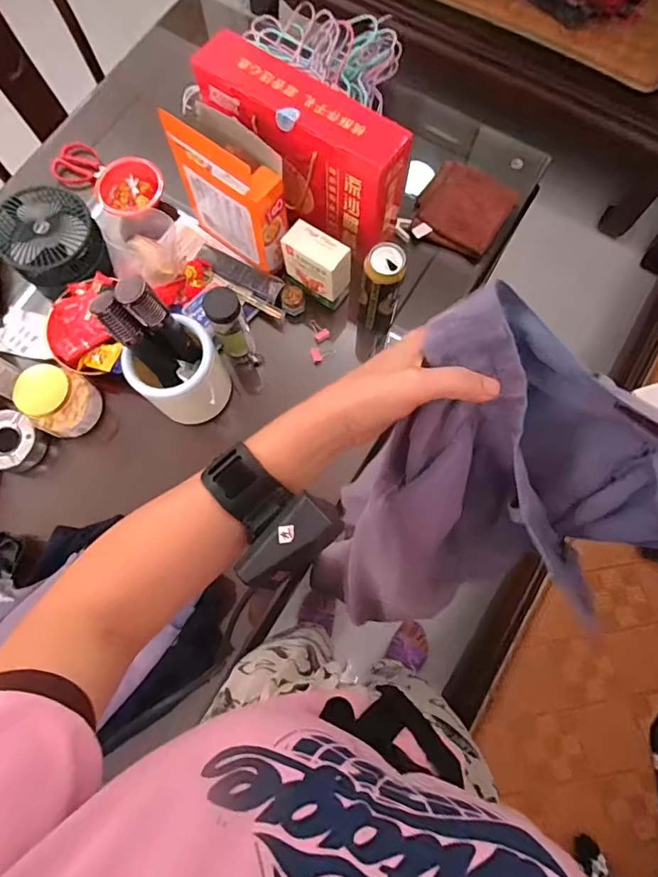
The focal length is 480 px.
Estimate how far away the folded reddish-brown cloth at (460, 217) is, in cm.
88.6
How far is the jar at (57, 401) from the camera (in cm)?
75.9
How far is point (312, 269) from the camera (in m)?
0.767
